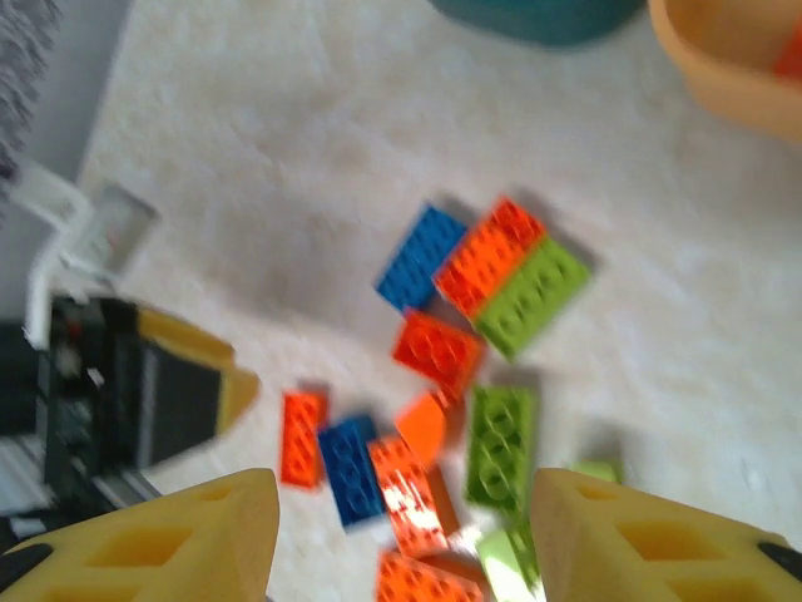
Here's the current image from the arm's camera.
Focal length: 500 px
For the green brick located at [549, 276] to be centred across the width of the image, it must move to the left.
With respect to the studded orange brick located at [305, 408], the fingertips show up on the right side of the frame.
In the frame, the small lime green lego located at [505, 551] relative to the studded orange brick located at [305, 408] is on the right.
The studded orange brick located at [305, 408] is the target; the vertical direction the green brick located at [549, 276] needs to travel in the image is down.
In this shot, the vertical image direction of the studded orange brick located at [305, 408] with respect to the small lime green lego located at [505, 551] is up.
